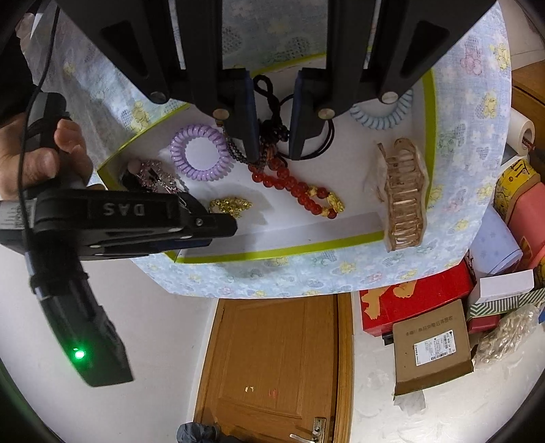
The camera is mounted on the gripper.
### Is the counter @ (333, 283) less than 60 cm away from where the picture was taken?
yep

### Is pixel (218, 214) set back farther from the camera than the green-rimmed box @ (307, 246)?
nope

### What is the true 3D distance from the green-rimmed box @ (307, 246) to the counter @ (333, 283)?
13.5 cm

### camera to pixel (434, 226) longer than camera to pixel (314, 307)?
nope

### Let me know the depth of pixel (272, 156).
14.7 cm

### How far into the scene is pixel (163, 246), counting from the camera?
15.8 cm

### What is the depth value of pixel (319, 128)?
9.2 cm

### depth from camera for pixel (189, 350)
103.6 cm

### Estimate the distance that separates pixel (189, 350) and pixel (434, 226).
143.2 cm

